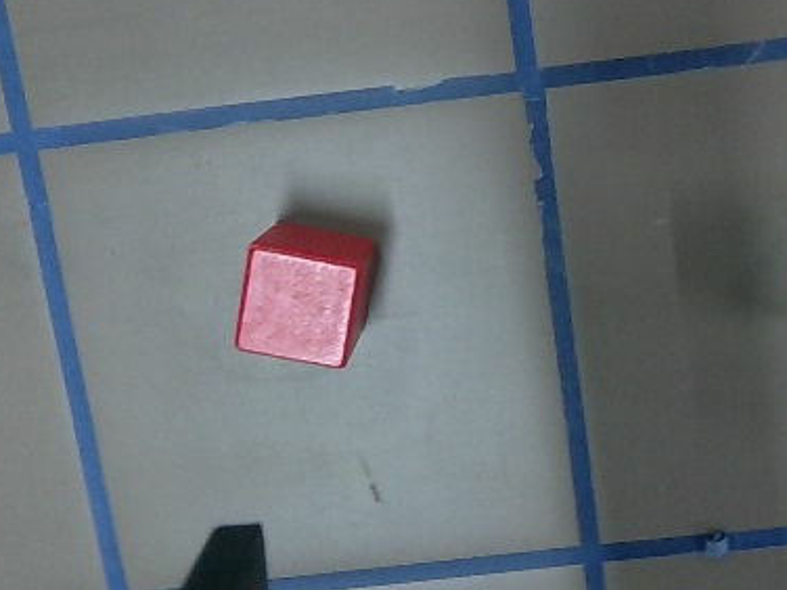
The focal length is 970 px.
Operator: check: width of the red block at [308, 273] < 8 cm?
a. Yes b. No
Robot: a
Operator: What depth would a depth sensor at the camera report for the red block at [308, 273]?
a. 20.9 cm b. 77.2 cm c. 148.3 cm d. 40.2 cm
Robot: d
